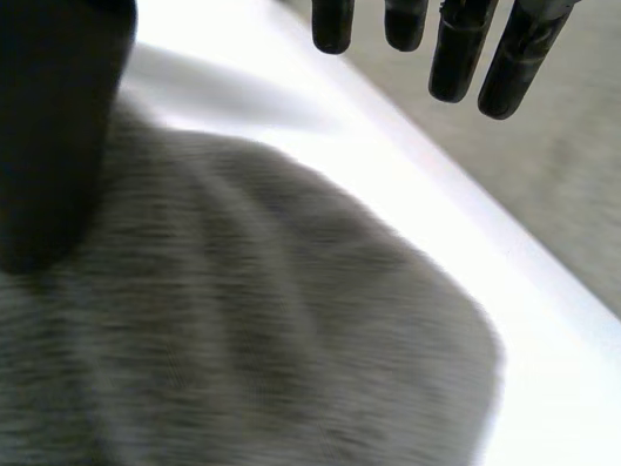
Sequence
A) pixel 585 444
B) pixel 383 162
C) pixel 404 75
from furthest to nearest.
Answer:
pixel 404 75
pixel 383 162
pixel 585 444

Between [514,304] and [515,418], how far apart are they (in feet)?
0.478

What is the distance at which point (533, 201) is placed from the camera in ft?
2.090

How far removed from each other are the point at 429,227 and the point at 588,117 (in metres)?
0.302

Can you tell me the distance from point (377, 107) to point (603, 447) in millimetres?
507

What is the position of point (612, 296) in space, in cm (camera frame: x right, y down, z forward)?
(38.5, 8.1, 58.6)

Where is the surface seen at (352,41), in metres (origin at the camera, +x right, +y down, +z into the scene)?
(0.074, -0.337, 0.799)

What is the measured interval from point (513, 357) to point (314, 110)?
0.325 m

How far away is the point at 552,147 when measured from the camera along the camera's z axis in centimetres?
61.5

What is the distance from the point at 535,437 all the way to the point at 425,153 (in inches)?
16.41

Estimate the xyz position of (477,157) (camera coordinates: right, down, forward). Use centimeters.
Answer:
(24.7, -11.2, 68.0)

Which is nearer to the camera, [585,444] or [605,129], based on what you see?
[585,444]

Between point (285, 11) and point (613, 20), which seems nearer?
point (613, 20)

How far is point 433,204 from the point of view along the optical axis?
1.709ft

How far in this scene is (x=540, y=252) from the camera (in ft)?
1.989

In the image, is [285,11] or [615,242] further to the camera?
[285,11]

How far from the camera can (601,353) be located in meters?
0.477

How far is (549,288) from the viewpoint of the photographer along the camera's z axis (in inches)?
20.88

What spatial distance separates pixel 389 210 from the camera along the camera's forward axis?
0.445 meters

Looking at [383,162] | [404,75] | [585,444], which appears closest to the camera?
[585,444]

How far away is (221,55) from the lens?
0.499m

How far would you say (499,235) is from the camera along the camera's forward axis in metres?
0.565

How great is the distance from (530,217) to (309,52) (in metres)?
0.407
